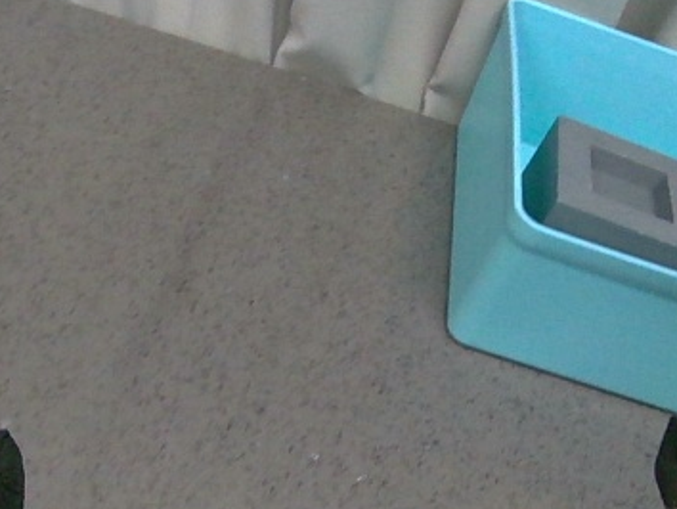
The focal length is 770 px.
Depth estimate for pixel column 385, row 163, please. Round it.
~55 centimetres
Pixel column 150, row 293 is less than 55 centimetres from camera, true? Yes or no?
Yes
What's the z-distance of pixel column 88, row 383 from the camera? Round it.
~35 centimetres
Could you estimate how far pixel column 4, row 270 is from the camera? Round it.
~38 centimetres
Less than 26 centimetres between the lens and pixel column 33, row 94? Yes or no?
No
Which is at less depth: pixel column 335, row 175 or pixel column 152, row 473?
Pixel column 152, row 473
